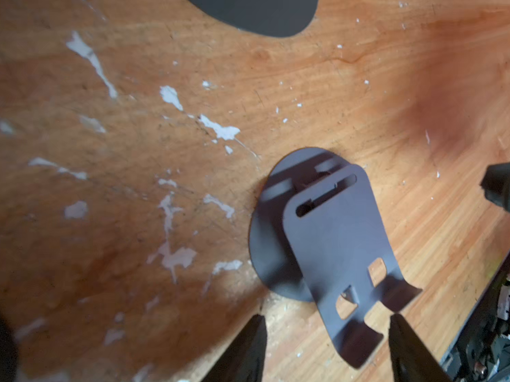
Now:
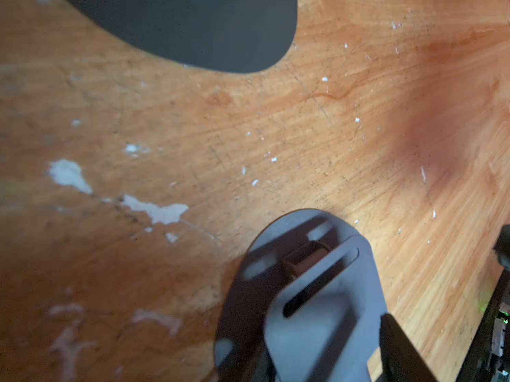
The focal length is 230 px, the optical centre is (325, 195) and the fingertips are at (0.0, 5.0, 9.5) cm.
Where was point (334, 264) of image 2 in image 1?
[336, 185]
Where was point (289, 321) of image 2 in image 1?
[301, 220]
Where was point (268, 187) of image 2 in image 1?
[294, 125]
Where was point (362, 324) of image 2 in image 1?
[361, 234]
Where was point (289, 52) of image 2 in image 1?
[311, 23]
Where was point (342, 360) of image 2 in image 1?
[348, 257]
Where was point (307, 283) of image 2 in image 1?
[315, 196]
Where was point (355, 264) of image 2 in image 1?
[353, 186]
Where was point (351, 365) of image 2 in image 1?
[353, 263]
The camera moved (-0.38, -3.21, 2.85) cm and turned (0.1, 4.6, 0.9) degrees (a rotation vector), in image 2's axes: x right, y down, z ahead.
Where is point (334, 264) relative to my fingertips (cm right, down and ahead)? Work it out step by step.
Same point in image 1: (336, 185)
Lens distortion: small
Corrected for the turn = (336, 185) rotated by (-0.1, -4.6, -0.9) degrees = (317, 185)
Disparity in y = 185 - 264 = -79 px
Pixels from centre = 185 - 195 = -10 px
Depth = (focal length · move down - pixels from centre · move ahead) / disparity = (230 · (-3.21) - (-10) · 2.85) / (-79) = (-738.3 - (-28.5)) / (-79) = -709.8 / (-79) = 9.0 cm
Right of the camera ≈ 0.4 cm
Down from the camera ≈ 2.5 cm
Offset = (right, down, depth) - fingertips = (0.4, 2.5, 9.0) - (0.0, 5.0, 9.5) = (0.4, -2.5, -0.5) cm
Is that point where the fingertips would close? no
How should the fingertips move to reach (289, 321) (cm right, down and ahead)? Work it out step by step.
Same point in image 1: (301, 220)
Lens distortion: small
Corrected for the turn = (301, 220) rotated by (-0.1, -4.6, -0.9) degrees = (283, 221)
Disparity in y = 221 - 321 = -100 px
Pixels from centre = 221 - 195 = 26 px
Depth = (focal length · move down - pixels from centre · move ahead) / disparity = (230 · (-3.21) - 26 · 2.85) / (-100) = (-738.3 - 74.1) / (-100) = -812.4 / (-100) = 8.1 cm
Right of the camera ≈ -1.3 cm
Down from the camera ≈ 4.2 cm
Offset = (right, down, depth) - fingertips = (-1.3, 4.2, 8.1) - (0.0, 5.0, 9.5) = (-1.3, -0.8, -1.4) cm
Is that point where the fingertips would close? maybe
